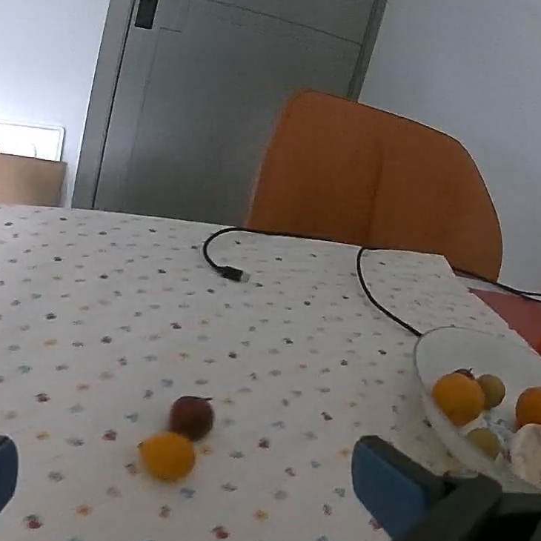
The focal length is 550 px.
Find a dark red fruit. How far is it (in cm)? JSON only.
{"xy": [192, 417], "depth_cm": 30.2}
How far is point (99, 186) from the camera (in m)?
1.76
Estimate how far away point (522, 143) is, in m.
1.10
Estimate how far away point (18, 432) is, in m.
0.28
